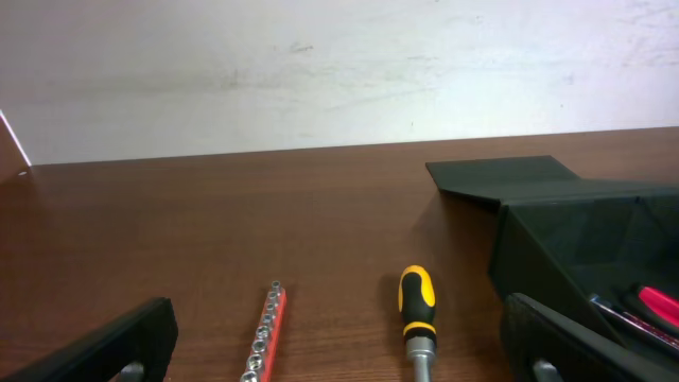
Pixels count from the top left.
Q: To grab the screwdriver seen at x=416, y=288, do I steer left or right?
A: right
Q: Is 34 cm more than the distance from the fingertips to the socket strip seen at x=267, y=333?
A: Yes
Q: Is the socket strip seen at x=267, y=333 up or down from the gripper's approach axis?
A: down
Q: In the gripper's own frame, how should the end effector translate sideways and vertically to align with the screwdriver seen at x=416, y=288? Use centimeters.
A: right by 6.4, then down by 12.7
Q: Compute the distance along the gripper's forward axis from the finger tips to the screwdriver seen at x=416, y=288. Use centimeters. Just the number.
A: 15.3
